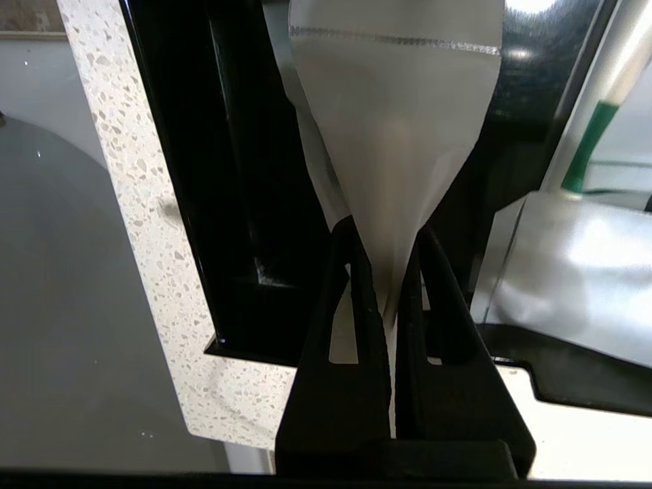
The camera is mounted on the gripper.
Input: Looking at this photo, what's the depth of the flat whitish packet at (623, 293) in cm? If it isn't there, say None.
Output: 13.8
